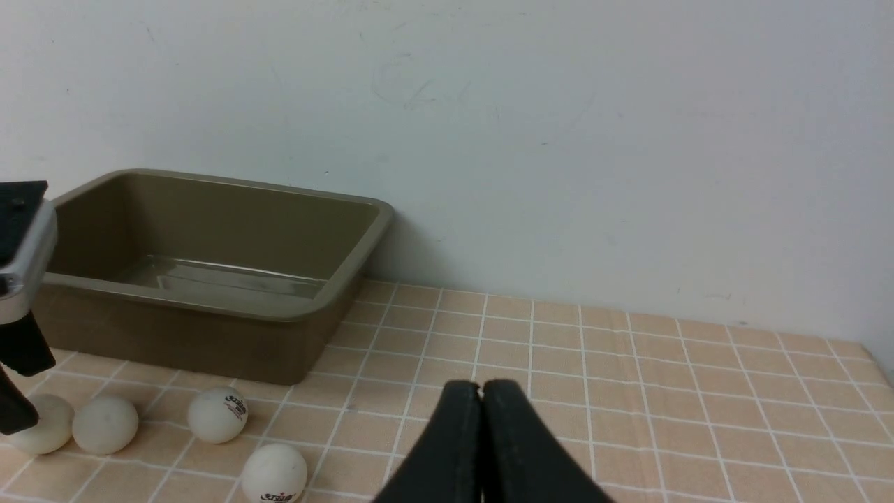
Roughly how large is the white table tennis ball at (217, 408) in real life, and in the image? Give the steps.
True span: about 3.8 cm
Opposite edges: (217, 387), (217, 443)
Span in pixels = 443 - 387 = 56 px
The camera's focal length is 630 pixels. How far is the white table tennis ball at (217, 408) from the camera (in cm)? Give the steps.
Depth = focal length * true span / span in pixels = 630 * 3.8 / 56 = 42.8 cm
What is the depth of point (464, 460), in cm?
8.7
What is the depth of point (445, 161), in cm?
61.0
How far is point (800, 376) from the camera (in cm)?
57.5
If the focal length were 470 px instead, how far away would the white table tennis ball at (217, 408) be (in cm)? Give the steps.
Depth = focal length * true span / span in pixels = 470 * 3.8 / 56 = 31.9 cm
